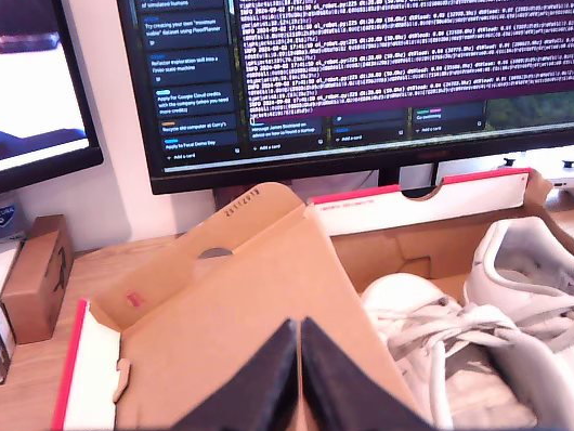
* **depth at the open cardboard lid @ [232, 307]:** 14.5 in
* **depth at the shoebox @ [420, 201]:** 17.5 in
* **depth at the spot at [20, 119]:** 17.4 in
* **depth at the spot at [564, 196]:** 24.8 in
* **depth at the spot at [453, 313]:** 11.9 in
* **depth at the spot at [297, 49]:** 17.1 in
